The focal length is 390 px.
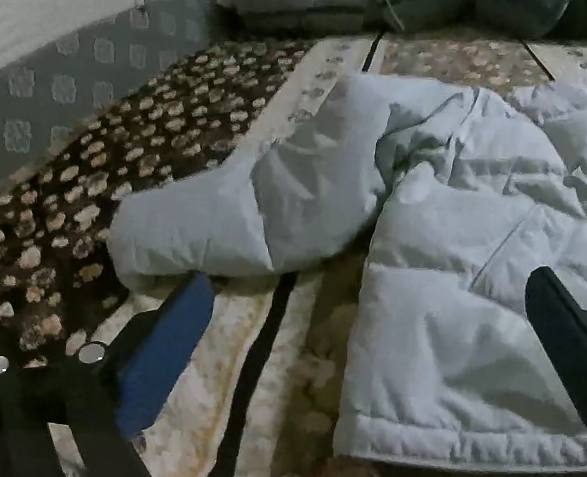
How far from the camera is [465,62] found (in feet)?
2.398

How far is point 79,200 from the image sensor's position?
58.6 centimetres

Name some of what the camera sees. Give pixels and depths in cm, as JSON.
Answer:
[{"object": "floral blanket", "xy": [54, 218], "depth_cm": 55.5}, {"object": "pale grey-blue quilted puffer jacket", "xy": [524, 218], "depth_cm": 28.9}]

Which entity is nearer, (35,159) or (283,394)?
(283,394)

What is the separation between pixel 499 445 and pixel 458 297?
105mm

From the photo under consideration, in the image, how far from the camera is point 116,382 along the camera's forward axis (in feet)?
0.252

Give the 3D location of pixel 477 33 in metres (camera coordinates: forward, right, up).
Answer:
(0.900, 0.516, 0.578)

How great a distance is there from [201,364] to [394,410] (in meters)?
0.181

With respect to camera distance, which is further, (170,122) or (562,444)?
(170,122)

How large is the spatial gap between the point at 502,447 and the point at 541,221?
20.0 cm

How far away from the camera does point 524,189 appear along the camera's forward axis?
31.5 centimetres

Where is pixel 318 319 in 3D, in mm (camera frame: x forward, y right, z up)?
(340, 21, -72)

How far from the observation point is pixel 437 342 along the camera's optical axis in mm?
218

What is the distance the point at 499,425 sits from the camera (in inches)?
6.96

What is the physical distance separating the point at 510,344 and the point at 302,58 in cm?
91.6

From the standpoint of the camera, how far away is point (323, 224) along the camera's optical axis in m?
0.361

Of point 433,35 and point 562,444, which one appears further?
point 433,35

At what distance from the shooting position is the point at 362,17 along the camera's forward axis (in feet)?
3.359
